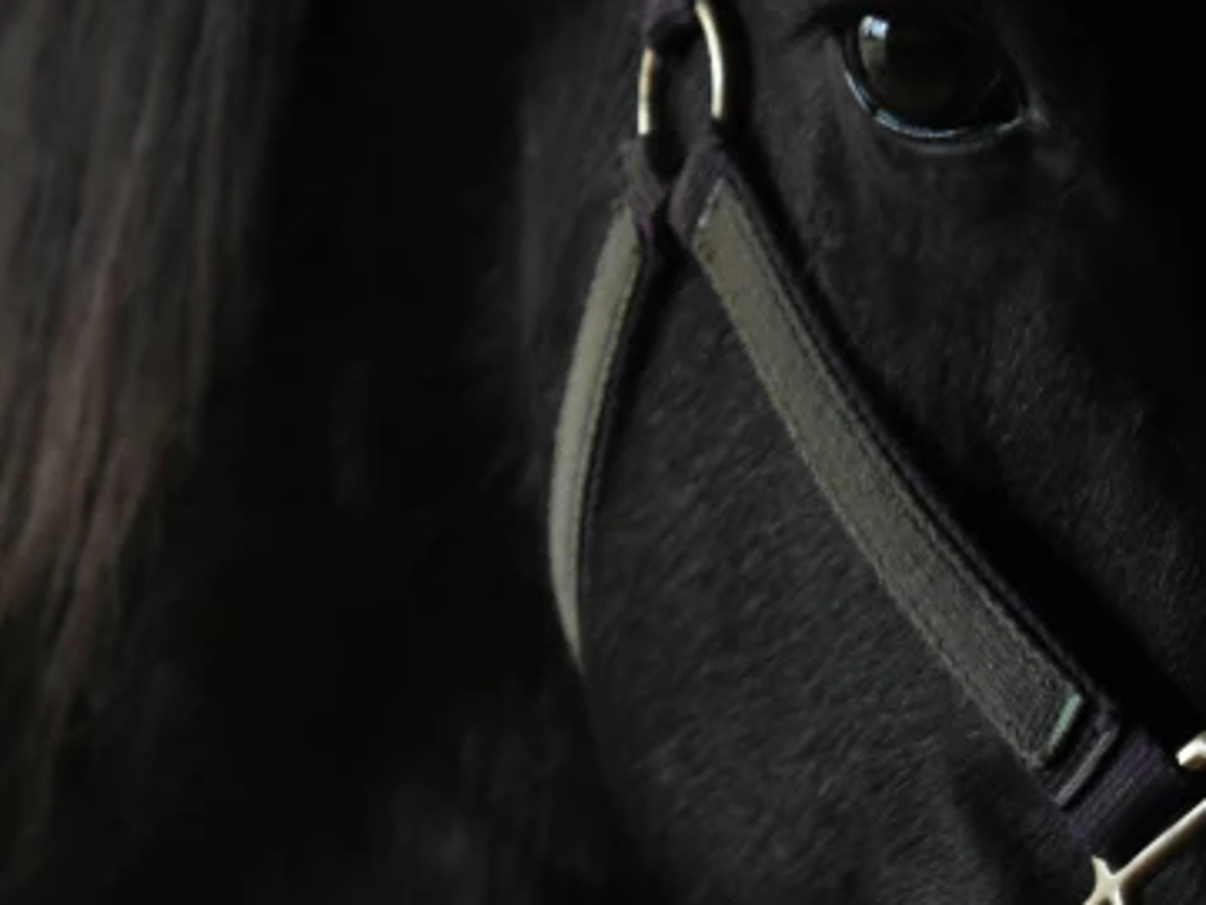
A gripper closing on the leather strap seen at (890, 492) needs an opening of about 2.6 cm.
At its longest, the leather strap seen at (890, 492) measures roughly 21.0 cm.
